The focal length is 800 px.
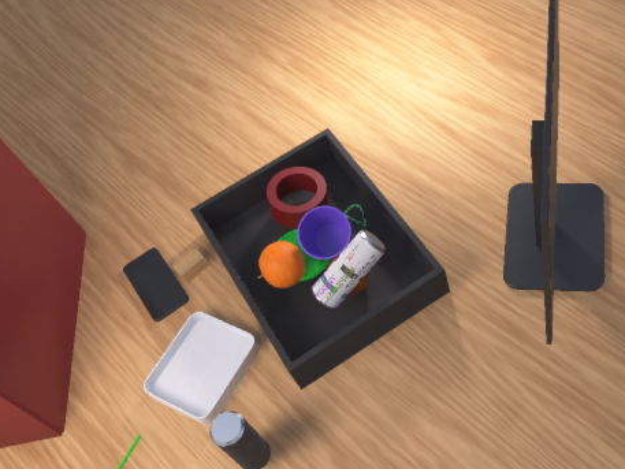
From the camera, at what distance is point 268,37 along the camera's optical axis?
1837 millimetres

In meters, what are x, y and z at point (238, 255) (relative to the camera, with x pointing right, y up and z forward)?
(-0.135, -0.038, 1.520)

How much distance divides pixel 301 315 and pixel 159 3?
98.4 cm

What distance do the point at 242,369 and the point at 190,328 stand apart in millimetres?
140

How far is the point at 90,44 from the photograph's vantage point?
77.86 inches

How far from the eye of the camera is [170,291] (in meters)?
1.508

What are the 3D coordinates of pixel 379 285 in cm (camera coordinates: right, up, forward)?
(11.8, -8.9, 140.4)

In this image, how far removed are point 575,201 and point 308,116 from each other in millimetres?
586

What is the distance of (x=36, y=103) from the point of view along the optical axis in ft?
6.256

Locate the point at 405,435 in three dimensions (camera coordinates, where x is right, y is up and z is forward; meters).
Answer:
(0.145, -0.314, 1.247)

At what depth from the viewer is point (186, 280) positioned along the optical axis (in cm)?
151.0

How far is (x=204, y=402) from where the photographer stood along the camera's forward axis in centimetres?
137.1

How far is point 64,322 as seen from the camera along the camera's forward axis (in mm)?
1495

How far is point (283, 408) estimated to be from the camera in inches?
52.34

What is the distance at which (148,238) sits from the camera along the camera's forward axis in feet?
5.255
